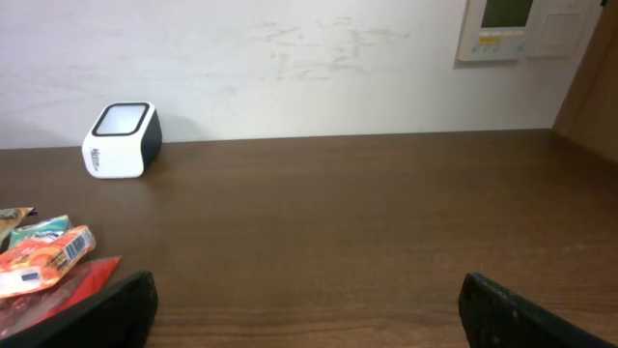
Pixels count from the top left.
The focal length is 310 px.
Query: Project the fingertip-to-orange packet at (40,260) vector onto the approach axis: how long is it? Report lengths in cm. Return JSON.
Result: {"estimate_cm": 12.4}
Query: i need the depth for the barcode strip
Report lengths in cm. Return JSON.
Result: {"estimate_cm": 28.3}
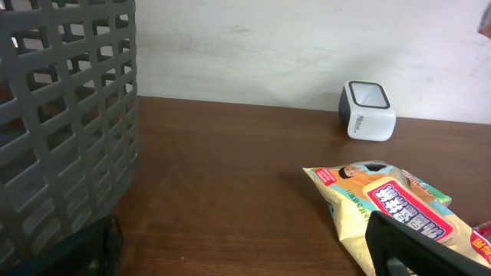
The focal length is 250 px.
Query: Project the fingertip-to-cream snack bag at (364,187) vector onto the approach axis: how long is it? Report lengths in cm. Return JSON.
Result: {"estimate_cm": 18.1}
